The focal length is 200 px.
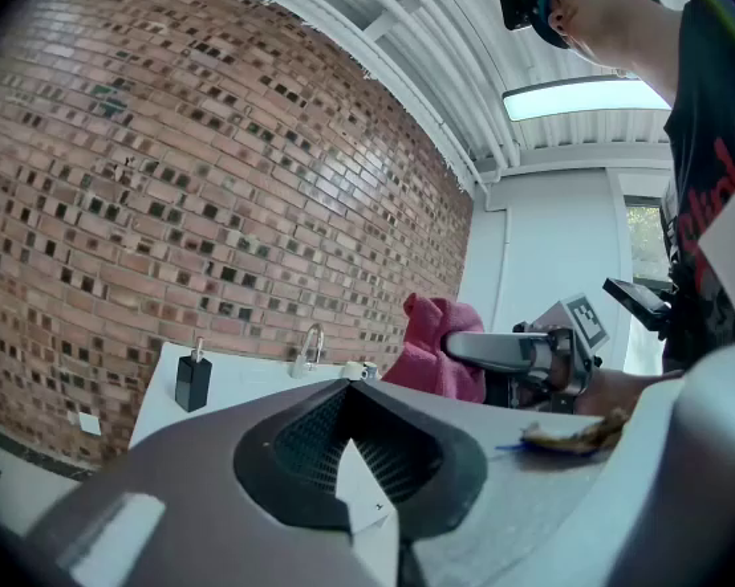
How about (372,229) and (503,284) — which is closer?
(372,229)

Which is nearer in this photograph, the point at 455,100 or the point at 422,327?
the point at 422,327

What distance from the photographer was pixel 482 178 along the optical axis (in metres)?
1.678

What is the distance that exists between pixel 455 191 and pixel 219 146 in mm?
1794

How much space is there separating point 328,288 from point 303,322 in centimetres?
19.7

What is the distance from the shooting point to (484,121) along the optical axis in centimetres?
106.1

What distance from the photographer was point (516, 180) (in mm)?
1549

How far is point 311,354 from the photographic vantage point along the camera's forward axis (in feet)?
2.904

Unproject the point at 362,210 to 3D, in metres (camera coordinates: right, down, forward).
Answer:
(-0.025, -0.437, 0.988)

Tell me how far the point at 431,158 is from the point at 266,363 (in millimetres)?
1731

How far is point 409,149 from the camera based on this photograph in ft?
3.758

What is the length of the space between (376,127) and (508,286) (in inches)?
61.83

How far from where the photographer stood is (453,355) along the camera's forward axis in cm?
16.3

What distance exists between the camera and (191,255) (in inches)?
21.62

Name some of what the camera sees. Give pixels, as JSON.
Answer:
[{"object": "dispenser", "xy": [191, 379]}]

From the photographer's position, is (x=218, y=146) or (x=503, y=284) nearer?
(x=218, y=146)

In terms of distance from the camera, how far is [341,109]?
78.9 centimetres

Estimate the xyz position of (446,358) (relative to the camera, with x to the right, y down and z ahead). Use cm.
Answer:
(6.6, 5.5, 15.9)
